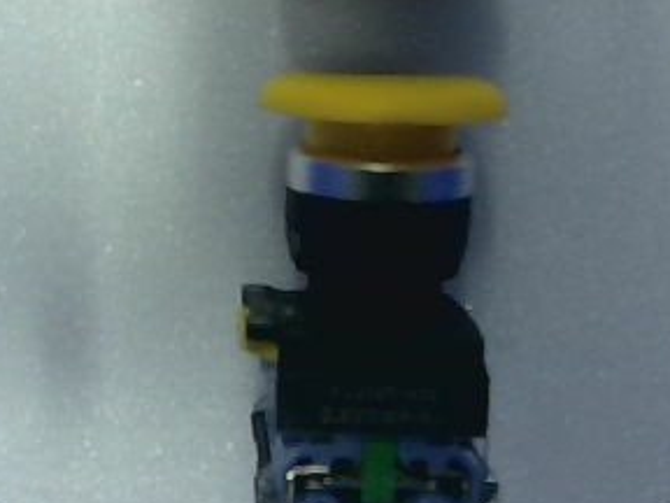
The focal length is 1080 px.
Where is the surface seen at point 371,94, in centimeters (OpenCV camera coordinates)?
(0.6, -2.4, 16.6)

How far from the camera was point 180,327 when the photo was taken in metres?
0.194

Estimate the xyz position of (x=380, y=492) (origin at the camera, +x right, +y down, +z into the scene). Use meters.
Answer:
(0.007, 0.037, 0.172)

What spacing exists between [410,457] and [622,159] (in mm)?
66

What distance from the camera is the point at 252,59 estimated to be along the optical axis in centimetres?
18.6

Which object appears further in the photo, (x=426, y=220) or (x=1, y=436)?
(x=1, y=436)

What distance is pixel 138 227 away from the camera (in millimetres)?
190

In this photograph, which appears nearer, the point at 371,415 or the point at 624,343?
the point at 371,415

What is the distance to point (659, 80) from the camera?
19.2cm

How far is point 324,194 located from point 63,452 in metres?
0.071

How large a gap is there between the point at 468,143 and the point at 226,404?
0.064 m

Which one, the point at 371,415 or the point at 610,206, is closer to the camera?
the point at 371,415

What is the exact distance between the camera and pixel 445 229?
0.169m

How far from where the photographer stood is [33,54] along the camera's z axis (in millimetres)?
182

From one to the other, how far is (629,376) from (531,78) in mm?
57

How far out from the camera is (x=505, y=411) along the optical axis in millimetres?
201

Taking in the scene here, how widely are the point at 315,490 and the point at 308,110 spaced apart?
0.059 meters

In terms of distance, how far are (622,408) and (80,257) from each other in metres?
0.101

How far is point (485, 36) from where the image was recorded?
7.41 inches

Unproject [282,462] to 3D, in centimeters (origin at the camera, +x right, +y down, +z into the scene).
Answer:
(-0.8, 3.2, 17.1)

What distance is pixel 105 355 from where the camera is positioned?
0.634 ft
